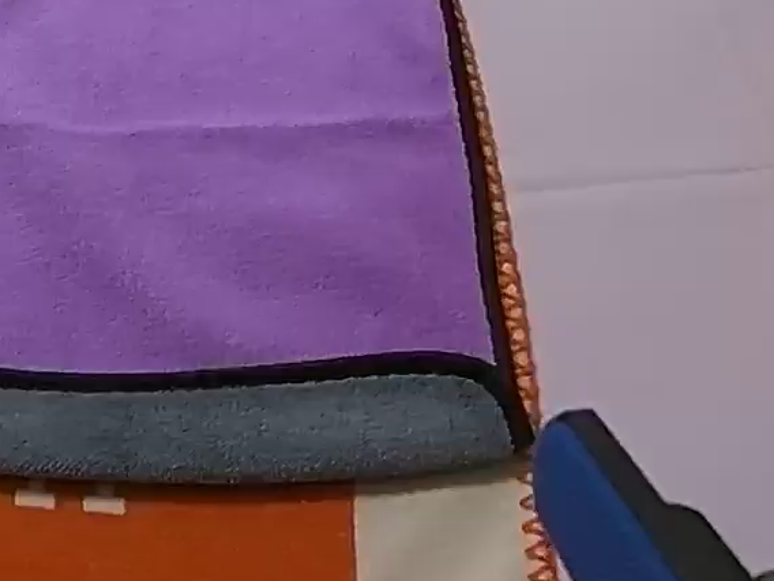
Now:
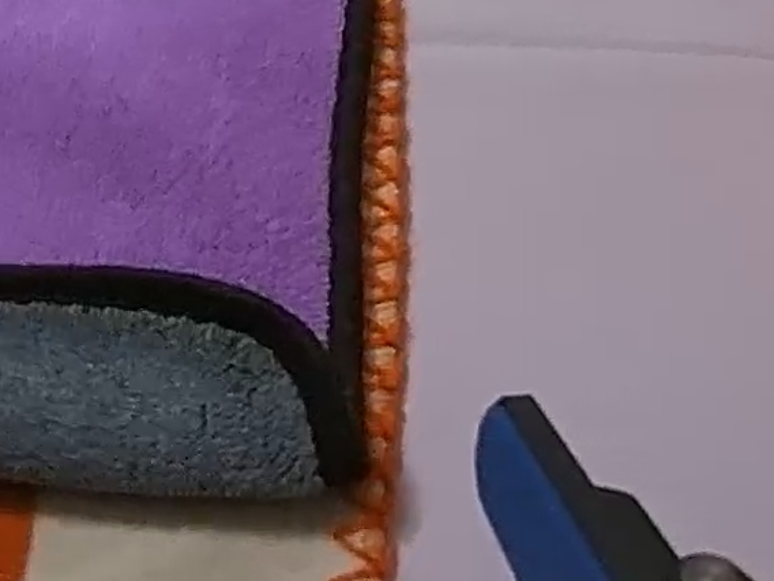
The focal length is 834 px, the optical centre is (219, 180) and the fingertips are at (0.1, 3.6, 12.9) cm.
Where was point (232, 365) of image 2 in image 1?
[462, 394]
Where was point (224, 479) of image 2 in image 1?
[465, 454]
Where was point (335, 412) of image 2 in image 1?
[513, 412]
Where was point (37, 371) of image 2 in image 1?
[355, 414]
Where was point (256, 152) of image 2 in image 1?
[442, 274]
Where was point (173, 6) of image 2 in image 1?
[369, 184]
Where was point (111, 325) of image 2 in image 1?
[393, 383]
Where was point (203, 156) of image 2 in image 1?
[413, 279]
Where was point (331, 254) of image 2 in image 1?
[491, 328]
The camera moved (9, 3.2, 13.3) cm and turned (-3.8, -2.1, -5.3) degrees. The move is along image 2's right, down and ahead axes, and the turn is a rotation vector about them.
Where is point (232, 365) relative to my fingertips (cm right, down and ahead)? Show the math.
Match in image 1: (462, 394)
Lens distortion: too large to triangulate
Estimated depth ~ 15.6 cm
Right of the camera = (x - centre x) * depth / focal length = (232 - 219) * 15.6 / 834 = 0.2 cm
Down from the camera = (y - centre y) * depth / focal length = (365 - 180) * 15.6 / 834 = 3.5 cm
From the fingertips = (right, down, depth) - fingertips = (0.2, 3.5, 15.6) - (0.1, 3.6, 12.9) = (0.1, -0.1, 2.7) cm
Between the fingers? no
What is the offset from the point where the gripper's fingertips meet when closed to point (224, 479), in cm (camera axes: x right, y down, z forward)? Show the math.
Match in image 1: (465, 454)
Lens distortion: too large to triangulate
Estimated depth ~ 15.2 cm
Right of the camera ~ 0.1 cm
Down from the camera ~ 5.7 cm
From the fingertips = (right, down, depth) - fingertips = (0.1, 5.7, 15.2) - (0.1, 3.6, 12.9) = (0.0, 2.1, 2.3) cm
Between the fingers? no
